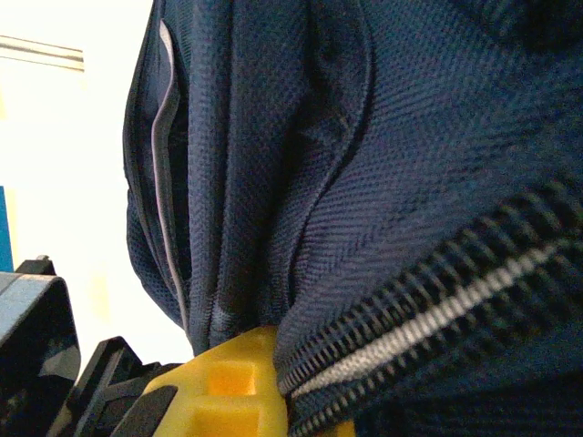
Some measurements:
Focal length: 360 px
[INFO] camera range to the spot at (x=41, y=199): 63.6 cm
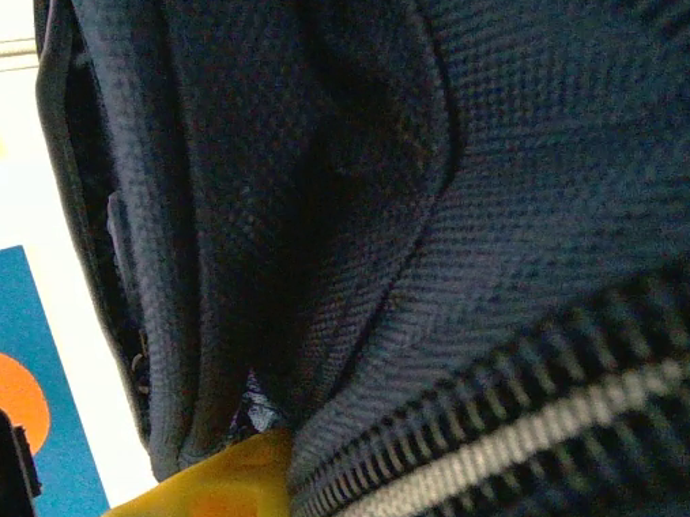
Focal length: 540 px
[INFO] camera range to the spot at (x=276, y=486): 7.0 cm
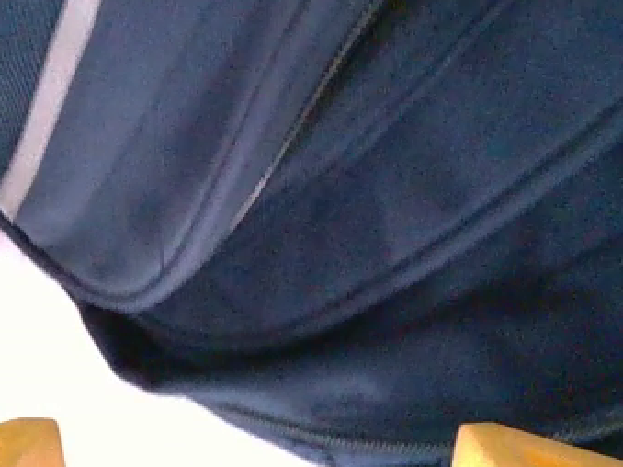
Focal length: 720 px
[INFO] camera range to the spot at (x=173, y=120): 15.8 cm
